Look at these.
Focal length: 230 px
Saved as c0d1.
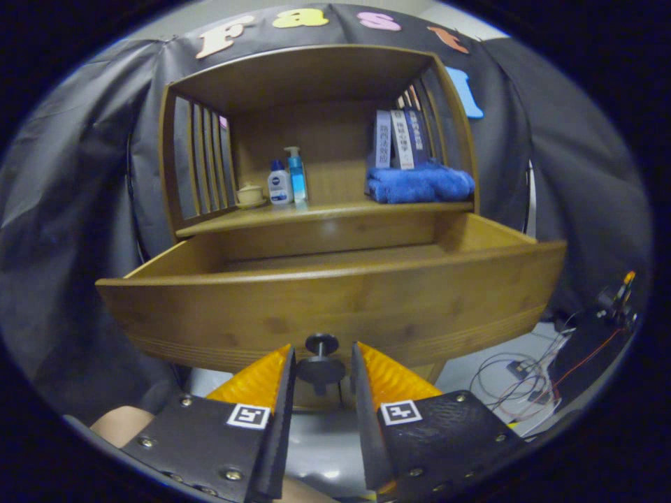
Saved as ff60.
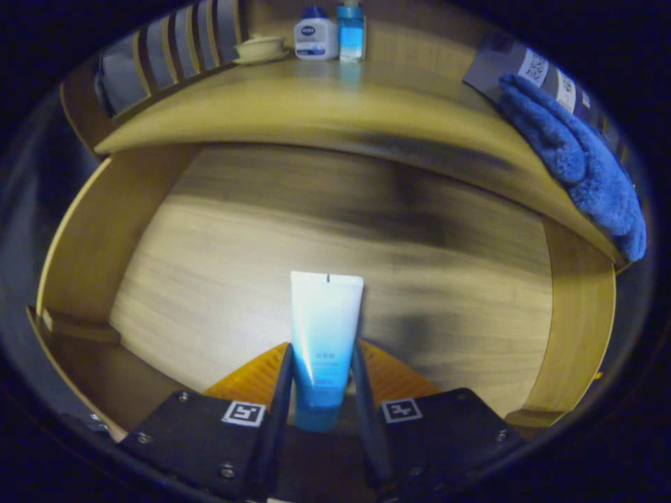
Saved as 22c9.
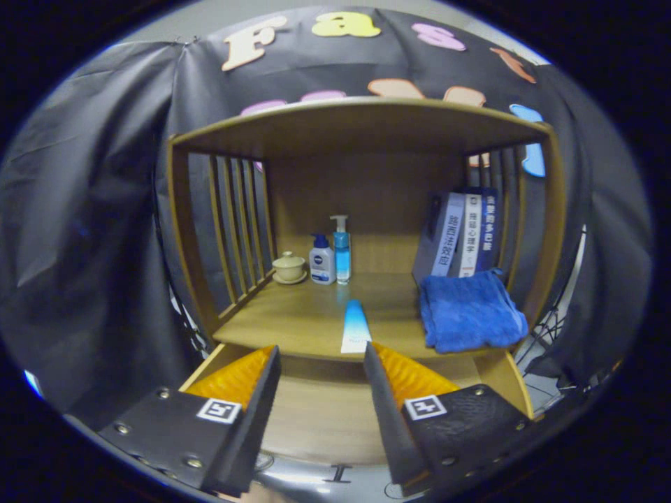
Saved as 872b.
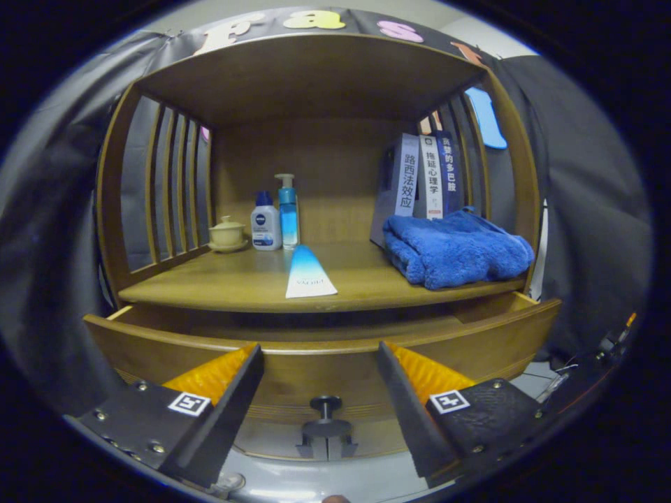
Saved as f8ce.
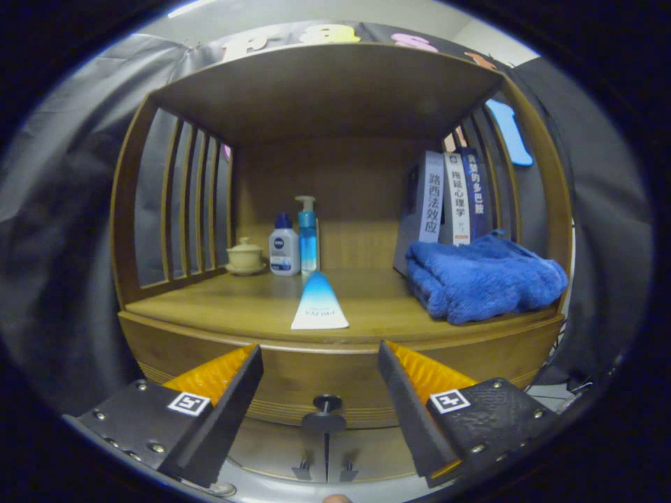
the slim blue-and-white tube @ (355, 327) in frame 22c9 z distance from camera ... 37.5 centimeters
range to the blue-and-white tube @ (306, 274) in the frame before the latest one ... 28.6 centimeters
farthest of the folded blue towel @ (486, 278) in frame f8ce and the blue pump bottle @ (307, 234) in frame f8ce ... the blue pump bottle
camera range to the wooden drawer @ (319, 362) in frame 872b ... 14.2 centimeters
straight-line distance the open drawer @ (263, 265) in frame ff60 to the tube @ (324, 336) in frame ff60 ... 8.8 centimeters
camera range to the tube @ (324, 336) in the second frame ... 13.1 centimeters
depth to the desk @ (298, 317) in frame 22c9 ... 42.2 centimeters
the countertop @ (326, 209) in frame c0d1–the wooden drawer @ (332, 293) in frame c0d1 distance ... 22.8 centimeters
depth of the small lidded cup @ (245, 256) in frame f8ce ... 44.8 centimeters
